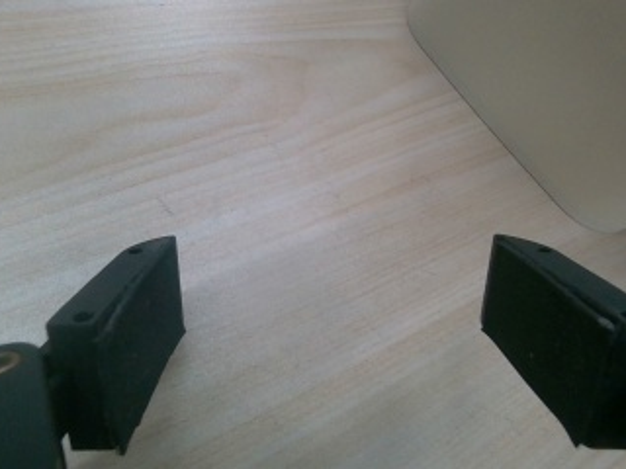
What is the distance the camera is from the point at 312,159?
0.491ft

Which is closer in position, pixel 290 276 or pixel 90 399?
pixel 90 399

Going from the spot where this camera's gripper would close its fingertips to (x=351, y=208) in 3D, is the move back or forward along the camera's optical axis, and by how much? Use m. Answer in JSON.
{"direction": "forward", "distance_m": 0.033}

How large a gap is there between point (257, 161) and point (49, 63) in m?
0.07

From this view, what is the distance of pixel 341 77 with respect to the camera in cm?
17.1

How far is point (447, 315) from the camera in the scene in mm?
143

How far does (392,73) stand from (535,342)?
134mm

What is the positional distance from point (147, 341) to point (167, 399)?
0.04m

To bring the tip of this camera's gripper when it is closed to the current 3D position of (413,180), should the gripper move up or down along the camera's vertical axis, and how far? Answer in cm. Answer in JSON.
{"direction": "up", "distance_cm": 2.8}

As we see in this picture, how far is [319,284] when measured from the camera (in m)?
0.13

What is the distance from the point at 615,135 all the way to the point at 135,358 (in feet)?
0.55

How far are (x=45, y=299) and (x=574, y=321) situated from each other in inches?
4.56

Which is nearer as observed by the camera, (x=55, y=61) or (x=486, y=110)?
(x=55, y=61)

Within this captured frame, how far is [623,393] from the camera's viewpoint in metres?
0.07

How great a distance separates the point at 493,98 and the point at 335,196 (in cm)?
8.6

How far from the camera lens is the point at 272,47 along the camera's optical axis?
0.17m

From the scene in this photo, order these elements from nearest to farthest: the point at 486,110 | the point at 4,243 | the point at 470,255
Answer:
the point at 4,243 → the point at 470,255 → the point at 486,110

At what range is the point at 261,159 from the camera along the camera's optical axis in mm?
143

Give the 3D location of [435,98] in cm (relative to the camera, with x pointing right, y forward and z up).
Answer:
(5.2, 18.4, 5.8)

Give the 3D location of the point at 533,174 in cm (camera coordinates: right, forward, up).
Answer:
(9.3, 18.3, 2.5)

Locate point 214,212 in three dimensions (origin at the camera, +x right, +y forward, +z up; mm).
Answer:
(-30, 130, 7)

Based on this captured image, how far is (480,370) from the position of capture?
5.46 inches

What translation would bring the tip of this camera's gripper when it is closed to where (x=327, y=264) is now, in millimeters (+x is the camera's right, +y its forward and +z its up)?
(1, 22, -2)

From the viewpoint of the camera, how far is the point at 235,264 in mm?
125

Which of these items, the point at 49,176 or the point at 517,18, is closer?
the point at 49,176

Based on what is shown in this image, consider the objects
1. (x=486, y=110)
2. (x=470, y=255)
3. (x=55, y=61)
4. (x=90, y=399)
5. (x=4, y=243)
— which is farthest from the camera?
(x=486, y=110)

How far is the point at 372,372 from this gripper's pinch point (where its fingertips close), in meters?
0.04
